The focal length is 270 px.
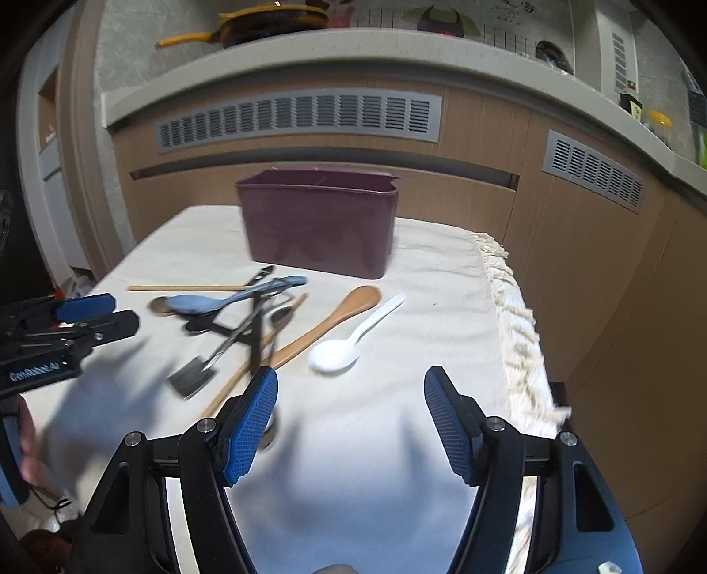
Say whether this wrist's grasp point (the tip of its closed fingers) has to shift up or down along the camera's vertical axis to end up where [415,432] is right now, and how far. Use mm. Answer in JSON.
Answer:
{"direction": "down", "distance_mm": 55}

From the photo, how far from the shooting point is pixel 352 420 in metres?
0.175

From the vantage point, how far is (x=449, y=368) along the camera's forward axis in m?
0.209

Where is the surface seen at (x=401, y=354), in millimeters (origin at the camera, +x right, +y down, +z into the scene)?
(41, 47, 222)

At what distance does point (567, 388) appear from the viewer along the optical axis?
24.21 inches

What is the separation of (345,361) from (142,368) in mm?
191

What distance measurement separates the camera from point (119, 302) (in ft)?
0.850

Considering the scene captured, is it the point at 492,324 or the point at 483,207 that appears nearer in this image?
the point at 492,324

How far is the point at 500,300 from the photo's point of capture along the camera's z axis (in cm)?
27.0

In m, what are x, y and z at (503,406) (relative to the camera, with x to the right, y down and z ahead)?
(0.119, 0.084, 0.176)

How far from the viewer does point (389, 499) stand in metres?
0.130

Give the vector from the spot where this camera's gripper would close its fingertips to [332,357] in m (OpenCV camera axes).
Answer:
(-0.016, 0.010, 0.086)

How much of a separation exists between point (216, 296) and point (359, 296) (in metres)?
0.158

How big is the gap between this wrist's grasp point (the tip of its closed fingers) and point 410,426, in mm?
77

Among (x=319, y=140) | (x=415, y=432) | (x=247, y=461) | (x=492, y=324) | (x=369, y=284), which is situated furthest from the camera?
(x=319, y=140)

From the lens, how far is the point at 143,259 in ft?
1.115

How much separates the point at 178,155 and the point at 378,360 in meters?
0.575

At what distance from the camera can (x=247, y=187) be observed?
0.883ft

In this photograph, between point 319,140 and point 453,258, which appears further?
point 319,140

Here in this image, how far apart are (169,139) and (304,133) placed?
1.049 feet

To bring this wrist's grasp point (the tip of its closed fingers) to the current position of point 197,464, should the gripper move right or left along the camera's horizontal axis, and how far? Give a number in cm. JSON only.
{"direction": "left", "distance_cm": 4.3}

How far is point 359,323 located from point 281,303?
8.2cm

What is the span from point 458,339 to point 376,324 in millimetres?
78

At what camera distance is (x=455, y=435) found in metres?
0.076

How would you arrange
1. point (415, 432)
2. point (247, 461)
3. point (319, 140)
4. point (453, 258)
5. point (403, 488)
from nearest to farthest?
point (247, 461) → point (403, 488) → point (415, 432) → point (453, 258) → point (319, 140)

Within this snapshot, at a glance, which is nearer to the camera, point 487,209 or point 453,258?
point 453,258

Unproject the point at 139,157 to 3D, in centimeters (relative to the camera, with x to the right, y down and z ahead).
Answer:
(-51.8, -34.7, 44.3)
